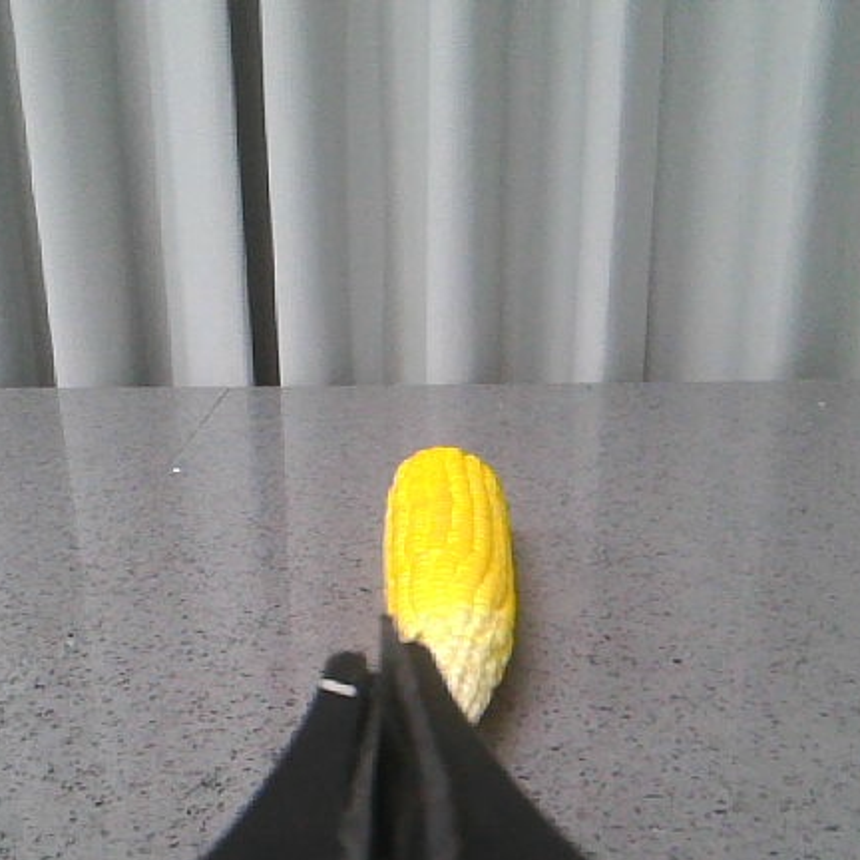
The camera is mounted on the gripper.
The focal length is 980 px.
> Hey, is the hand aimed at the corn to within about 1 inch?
Nope
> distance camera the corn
13.1 inches
